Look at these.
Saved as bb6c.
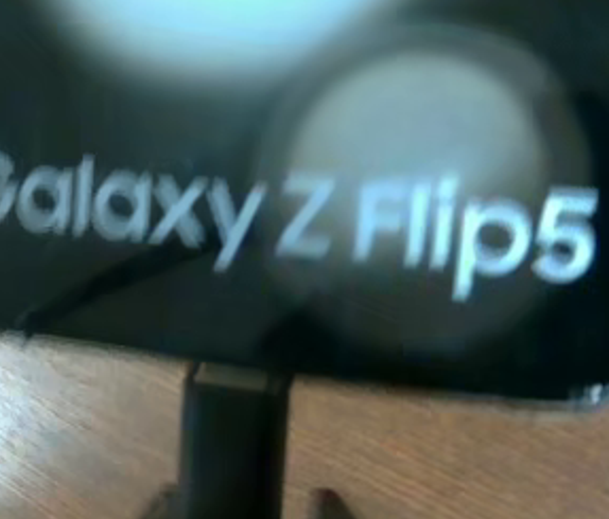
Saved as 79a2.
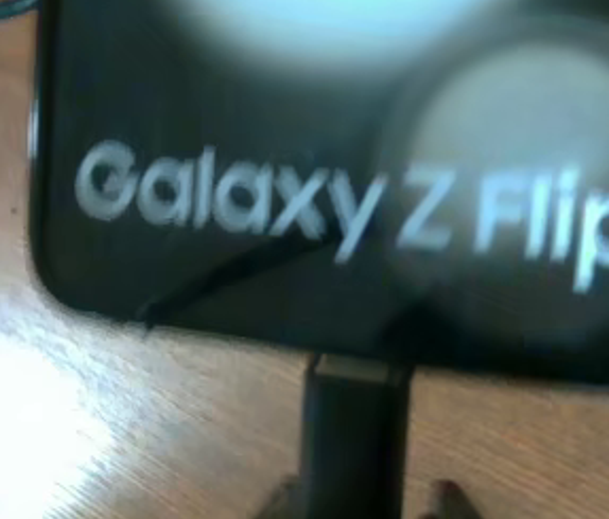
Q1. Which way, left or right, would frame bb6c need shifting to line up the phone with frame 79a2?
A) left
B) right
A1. B

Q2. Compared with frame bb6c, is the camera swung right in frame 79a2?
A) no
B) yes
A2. A

